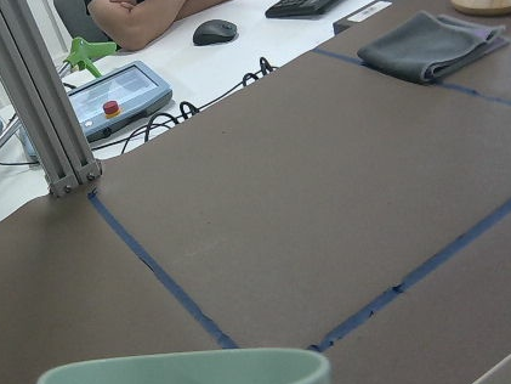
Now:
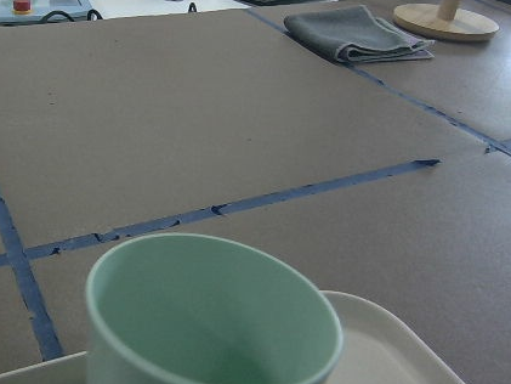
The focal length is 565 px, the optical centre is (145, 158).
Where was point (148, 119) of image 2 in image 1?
[294, 211]
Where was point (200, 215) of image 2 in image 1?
[386, 298]
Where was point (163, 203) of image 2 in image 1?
[350, 295]
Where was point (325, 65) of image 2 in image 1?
[415, 88]
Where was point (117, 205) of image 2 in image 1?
[315, 310]
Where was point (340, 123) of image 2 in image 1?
[458, 154]
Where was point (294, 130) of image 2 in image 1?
[422, 177]
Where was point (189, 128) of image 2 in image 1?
[333, 207]
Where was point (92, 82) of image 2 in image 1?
[228, 186]
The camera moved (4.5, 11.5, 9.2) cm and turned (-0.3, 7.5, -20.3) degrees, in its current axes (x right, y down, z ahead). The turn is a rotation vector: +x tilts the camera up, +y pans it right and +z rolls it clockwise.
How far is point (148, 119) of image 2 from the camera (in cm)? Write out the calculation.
Match in image 1: (294, 211)
Lens distortion: small
With the camera's turn undone = (294, 211) rotated by (0.3, -7.5, 20.3) degrees = (192, 241)
Parallax in y = 241 − 119 = 122 px
Pixels from centre = 241 − 158 = 83 px
Depth = (focal length × move down − pixels from centre × move ahead) ÷ parallax = (565 × 11.5 − 83 × 9.2) ÷ 122 = (6497.5 − 763.6) ÷ 122 = 5733.9 ÷ 122 = 47.0 cm
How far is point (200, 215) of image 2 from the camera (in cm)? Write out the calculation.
Match in image 1: (386, 298)
Lens distortion: small
With the camera's turn undone = (386, 298) rotated by (0.3, -7.5, 20.3) degrees = (245, 349)
Parallax in y = 349 − 215 = 134 px
Pixels from centre = 349 − 158 = 191 px
Depth = (focal length × move down − pixels from centre × move ahead) ÷ parallax = (565 × 11.5 − 191 × 9.2) ÷ 134 = (6497.5 − 1757.2) ÷ 134 = 4740.3 ÷ 134 = 35.4 cm
